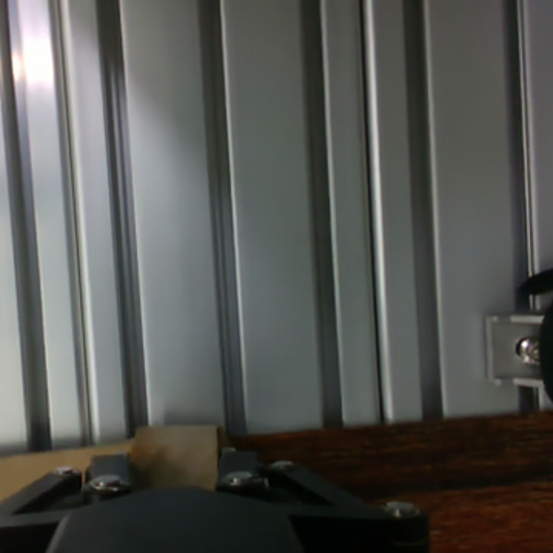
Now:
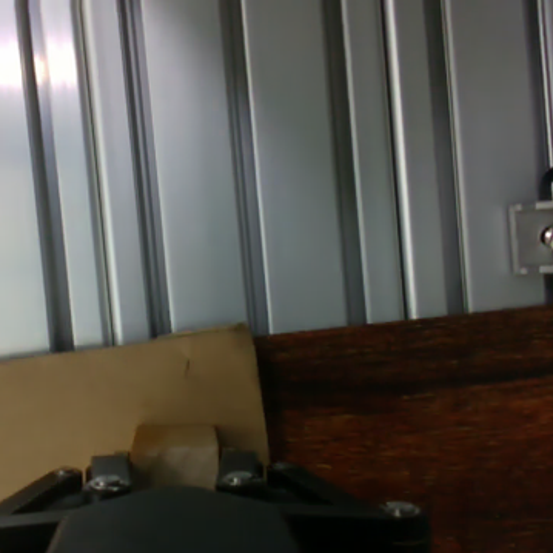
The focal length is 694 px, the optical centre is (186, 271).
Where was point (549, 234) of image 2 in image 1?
[524, 345]
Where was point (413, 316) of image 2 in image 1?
[389, 421]
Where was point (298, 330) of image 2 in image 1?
[274, 431]
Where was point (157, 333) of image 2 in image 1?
[136, 426]
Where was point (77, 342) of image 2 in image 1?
[55, 436]
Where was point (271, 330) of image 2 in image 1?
[248, 430]
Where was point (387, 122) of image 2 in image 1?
[367, 228]
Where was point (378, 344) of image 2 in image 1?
[353, 447]
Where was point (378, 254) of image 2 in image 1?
[355, 358]
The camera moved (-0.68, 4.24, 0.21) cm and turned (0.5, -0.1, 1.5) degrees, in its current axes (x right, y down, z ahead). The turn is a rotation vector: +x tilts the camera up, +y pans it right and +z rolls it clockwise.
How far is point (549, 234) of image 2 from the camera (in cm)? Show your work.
In image 1: (524, 345)
Lens distortion: small
With the camera's turn undone = (524, 345) rotated by (-0.5, 0.1, -1.5) degrees = (528, 342)
Parallax in y = 342 - 234 = 108 px
Pixels from centre = 342 - 271 = 71 px
Depth = (focal length * move down - pixels from centre * move ahead) / parallax = (694 * 4.24 - 71 * 0.21) / 108 = (2942.56 - 14.91) / 108 = 2927.65 / 108 = 27.1 cm
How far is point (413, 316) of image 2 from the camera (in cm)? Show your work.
In image 1: (389, 421)
Lens distortion: small
With the camera's turn undone = (389, 421) rotated by (-0.5, 0.1, -1.5) degrees = (395, 422)
Parallax in y = 422 - 316 = 106 px
Pixels from centre = 422 - 271 = 151 px
Depth = (focal length * move down - pixels from centre * move ahead) / parallax = (694 * 4.24 - 151 * 0.21) / 106 = (2942.56 - 31.71) / 106 = 2910.85 / 106 = 27.5 cm
